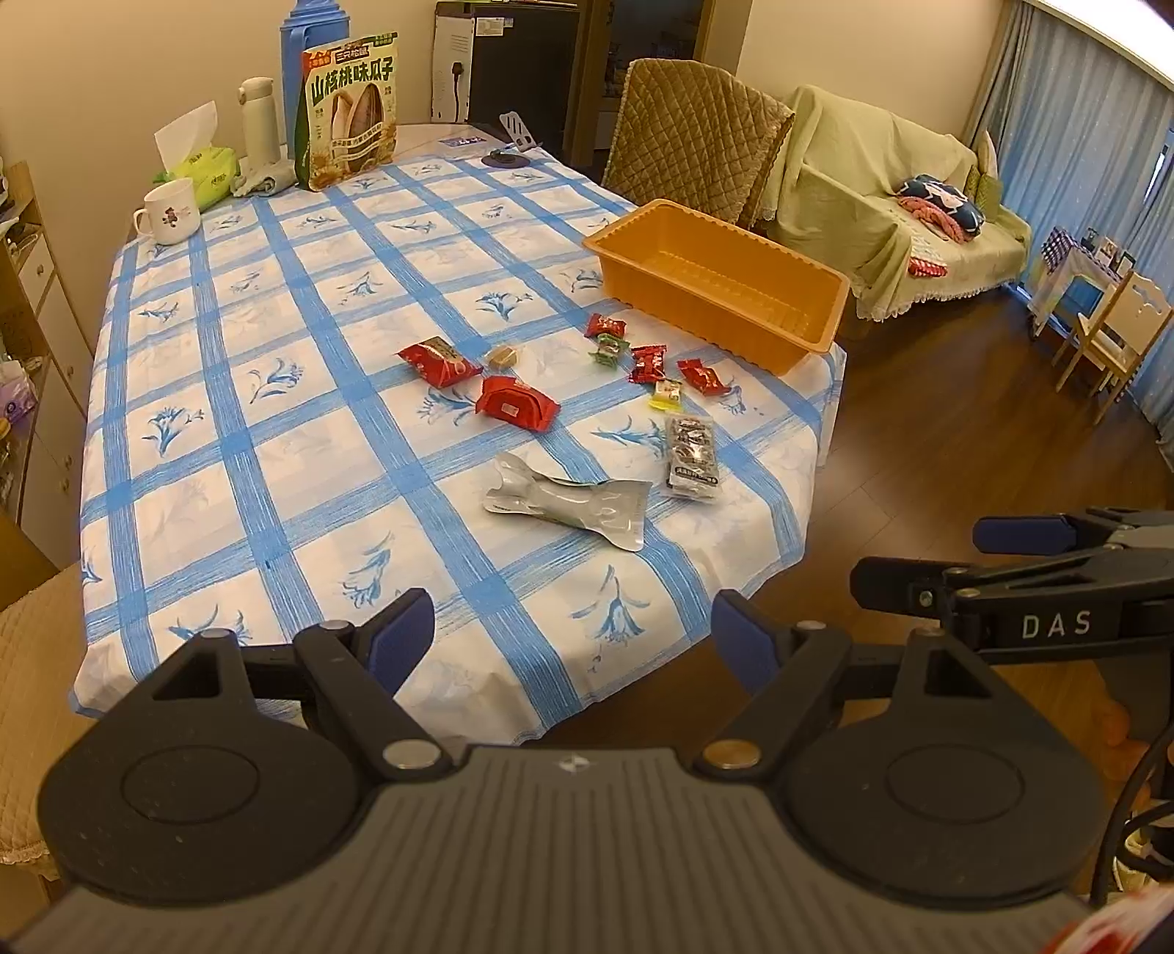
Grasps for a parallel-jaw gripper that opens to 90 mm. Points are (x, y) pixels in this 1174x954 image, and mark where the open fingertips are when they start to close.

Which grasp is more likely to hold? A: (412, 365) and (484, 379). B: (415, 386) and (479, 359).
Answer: B

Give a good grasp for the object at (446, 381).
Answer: [[414, 392], [469, 354]]

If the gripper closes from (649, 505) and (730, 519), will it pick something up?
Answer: No

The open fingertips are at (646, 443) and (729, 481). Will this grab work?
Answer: Yes

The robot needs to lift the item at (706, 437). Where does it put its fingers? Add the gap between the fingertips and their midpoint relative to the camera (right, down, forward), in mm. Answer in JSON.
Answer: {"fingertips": [[652, 457], [723, 467]], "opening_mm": 59, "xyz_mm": [91, -2, 426]}

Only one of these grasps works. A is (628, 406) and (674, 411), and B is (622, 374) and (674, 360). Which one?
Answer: B

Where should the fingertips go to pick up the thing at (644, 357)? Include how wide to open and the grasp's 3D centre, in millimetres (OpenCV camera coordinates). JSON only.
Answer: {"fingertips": [[642, 403], [668, 352]], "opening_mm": 85, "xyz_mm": [77, -80, 493]}

